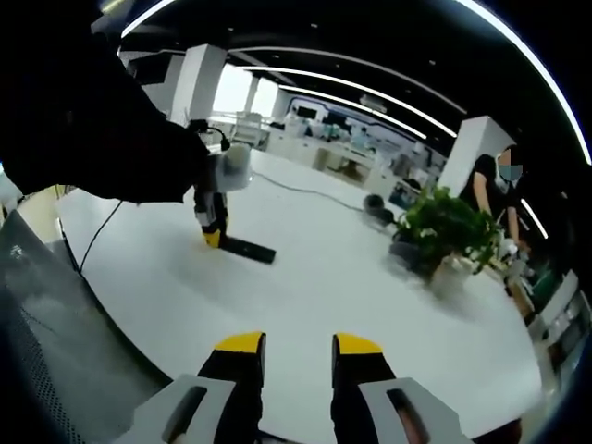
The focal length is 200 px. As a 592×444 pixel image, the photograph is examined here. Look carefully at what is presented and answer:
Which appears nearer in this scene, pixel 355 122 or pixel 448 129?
pixel 448 129

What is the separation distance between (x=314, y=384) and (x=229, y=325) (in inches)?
5.74

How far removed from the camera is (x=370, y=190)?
2536 mm

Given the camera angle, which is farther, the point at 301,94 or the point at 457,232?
the point at 301,94

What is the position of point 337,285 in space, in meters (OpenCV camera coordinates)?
(0.082, 0.093, 0.386)

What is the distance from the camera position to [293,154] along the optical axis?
2.618 m

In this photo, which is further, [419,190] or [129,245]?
[419,190]

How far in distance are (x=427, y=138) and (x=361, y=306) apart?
215.26 inches

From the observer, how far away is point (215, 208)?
0.360 metres

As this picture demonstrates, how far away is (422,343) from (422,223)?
351 mm

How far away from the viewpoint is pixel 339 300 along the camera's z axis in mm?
354

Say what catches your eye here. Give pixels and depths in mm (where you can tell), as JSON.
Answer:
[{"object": "remote", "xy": [250, 248], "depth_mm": 392}, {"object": "person", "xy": [490, 185]}, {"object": "potted green plant", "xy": [444, 231], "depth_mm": 424}, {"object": "dark sleeve", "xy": [102, 121]}]

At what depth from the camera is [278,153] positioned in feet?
8.791

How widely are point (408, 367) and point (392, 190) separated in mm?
2579

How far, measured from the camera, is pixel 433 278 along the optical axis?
46.5 cm

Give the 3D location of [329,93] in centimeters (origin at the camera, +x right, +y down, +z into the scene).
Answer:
(88.6, -391.6, 413.0)

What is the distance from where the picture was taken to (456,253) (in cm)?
41.3

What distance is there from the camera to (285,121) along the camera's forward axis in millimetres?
2771
